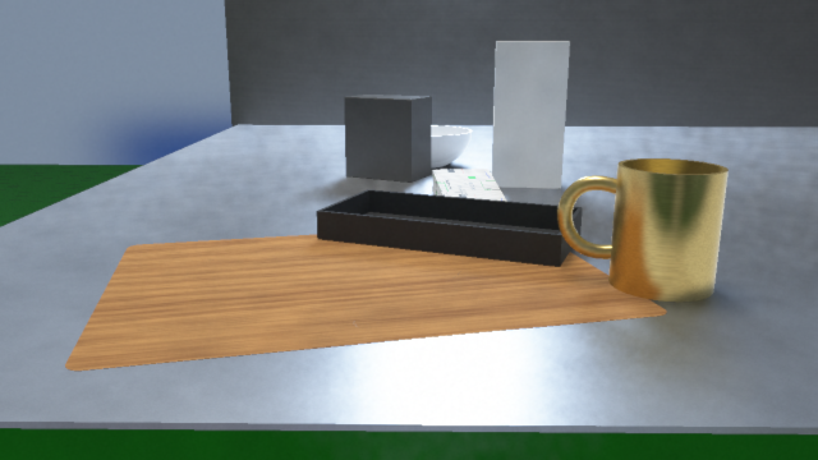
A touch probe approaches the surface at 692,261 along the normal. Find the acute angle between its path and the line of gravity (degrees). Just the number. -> 90
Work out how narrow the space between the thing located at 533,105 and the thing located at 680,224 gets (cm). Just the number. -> 29.5
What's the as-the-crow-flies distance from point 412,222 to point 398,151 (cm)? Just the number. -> 29.0
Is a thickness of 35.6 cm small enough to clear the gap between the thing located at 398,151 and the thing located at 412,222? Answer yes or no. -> No.
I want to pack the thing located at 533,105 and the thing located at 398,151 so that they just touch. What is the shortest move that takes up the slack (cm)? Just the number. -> 7.9
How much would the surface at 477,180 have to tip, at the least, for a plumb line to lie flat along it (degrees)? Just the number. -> 76
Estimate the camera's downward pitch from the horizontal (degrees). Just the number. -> 15
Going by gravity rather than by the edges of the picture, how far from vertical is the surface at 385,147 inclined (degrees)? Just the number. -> 0
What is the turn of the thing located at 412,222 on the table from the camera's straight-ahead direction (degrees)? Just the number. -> 68
